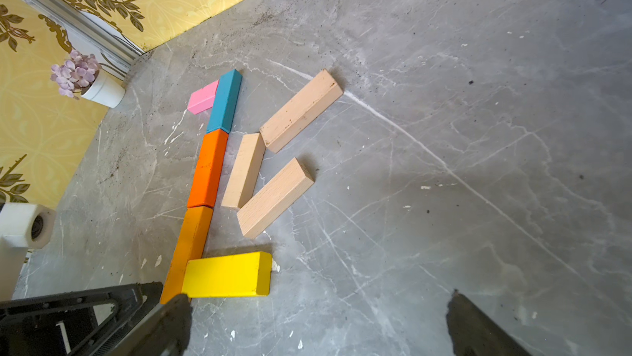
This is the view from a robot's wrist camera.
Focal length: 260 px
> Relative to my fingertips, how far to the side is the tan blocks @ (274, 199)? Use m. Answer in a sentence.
The arm's lateral step to align the jaws with the tan blocks @ (274, 199) is 0.035 m left.
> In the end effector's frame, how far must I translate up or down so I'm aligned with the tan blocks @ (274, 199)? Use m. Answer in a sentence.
The up/down offset of the tan blocks @ (274, 199) from the tool axis, in gripper coordinates, is 0.041 m down.
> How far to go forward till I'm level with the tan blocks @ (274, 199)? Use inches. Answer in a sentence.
The forward offset of the tan blocks @ (274, 199) from the gripper's fingertips along the gripper's pointing direction is 4.9 in.
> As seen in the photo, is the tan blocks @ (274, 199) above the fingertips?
Yes.
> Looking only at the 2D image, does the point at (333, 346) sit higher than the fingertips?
No.
